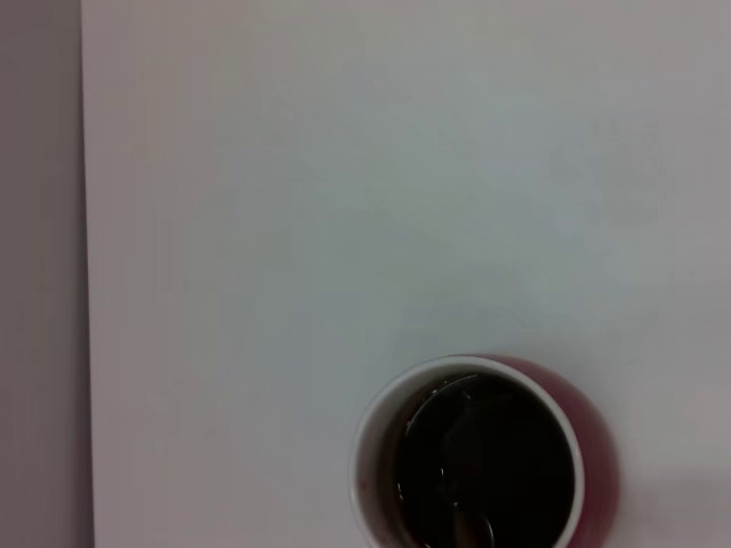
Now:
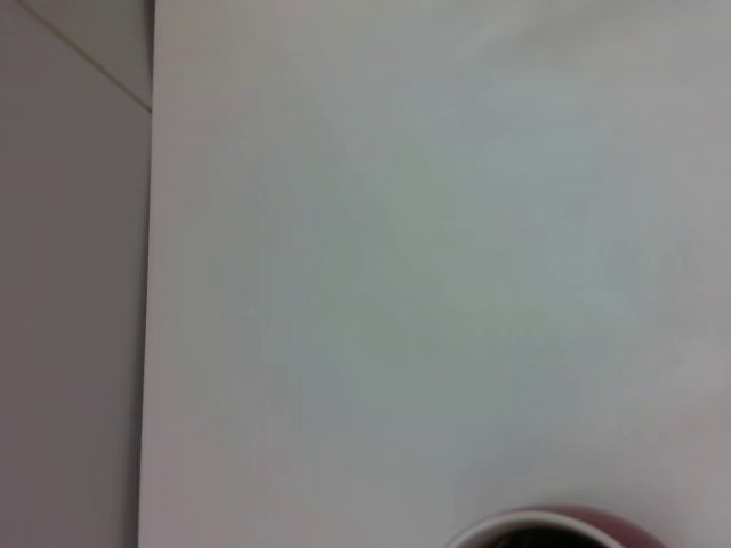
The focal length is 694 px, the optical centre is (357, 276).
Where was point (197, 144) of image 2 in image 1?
[123, 17]
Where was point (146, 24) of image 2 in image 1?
out of view
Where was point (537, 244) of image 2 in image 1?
[470, 112]
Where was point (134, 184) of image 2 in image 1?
[60, 61]
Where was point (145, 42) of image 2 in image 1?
out of view
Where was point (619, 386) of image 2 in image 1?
[542, 243]
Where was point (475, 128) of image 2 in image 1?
out of view
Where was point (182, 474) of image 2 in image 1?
[132, 347]
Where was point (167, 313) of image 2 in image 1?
[105, 194]
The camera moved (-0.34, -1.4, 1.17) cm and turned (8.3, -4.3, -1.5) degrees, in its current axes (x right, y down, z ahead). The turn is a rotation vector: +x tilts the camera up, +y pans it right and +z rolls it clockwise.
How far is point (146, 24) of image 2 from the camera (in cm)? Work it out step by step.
Match in image 1: out of view, so can't triangulate
Depth ≈ 56.4 cm
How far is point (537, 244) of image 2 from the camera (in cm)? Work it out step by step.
Match in image 1: (470, 112)
Lens distortion: small
With the camera's turn undone = (470, 112) rotated by (-8.3, 4.3, 1.5) degrees = (524, 217)
Shift in y = 217 − 244 = -27 px
Pixels from centre = 217 − 276 = -59 px
Depth = (focal length × move down − pixels from centre × move ahead) ÷ shift = (694 × (-1.4) − (-59) × 1.17) ÷ (-27) = (-971.6 − (-69.03)) ÷ (-27) = -902.57 ÷ (-27) = 33.4 cm
